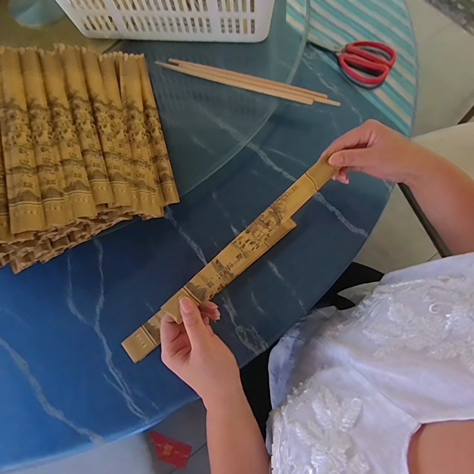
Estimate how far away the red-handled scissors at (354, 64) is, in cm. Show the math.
Opposite edges: (312, 46), (393, 49)
True size across the view ≈ 13.9 cm
Size in pixels = sqrt((393 - 312)^2 + (49 - 46)^2) = 81 px
Focal length ≈ 300 px
Depth = focal length * true size / size in pixels = 300 * 13.9 / 81 = 51.5 cm
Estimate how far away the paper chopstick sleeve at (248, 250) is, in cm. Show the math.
Opposite edges: (173, 318), (333, 167)
True size across the view ≈ 24.6 cm
Size in pixels = sqrt((333 - 173)^2 + (318 - 167)^2) = 220 px
Depth = focal length * true size / size in pixels = 300 * 24.6 / 220 = 33.5 cm
